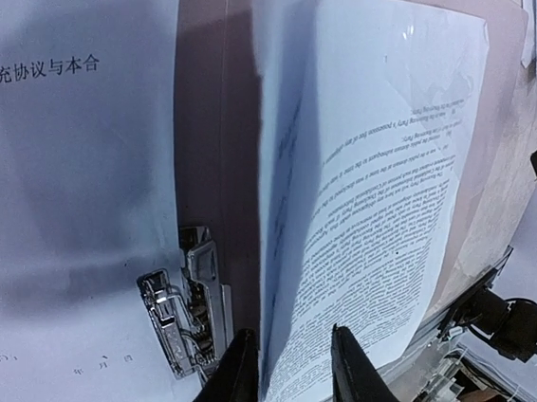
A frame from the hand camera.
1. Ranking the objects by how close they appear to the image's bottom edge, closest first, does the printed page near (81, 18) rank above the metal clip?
no
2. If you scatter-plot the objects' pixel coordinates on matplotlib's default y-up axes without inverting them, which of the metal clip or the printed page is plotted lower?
the printed page
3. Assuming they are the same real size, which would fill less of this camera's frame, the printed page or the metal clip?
the metal clip
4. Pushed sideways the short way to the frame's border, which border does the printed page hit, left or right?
left
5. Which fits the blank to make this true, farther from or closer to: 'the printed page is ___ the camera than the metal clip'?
closer to
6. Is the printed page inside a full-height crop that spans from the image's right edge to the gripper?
no
